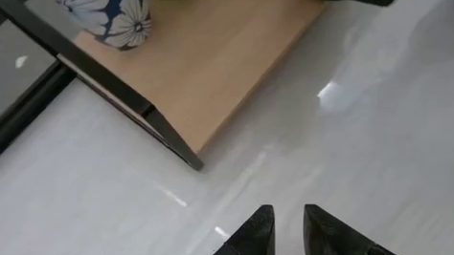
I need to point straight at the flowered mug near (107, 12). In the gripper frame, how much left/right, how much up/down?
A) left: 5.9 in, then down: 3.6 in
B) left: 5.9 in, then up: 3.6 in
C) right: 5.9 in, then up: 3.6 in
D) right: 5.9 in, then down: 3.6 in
B
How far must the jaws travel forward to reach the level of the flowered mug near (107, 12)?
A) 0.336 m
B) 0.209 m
B
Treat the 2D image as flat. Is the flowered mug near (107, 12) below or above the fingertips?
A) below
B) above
B
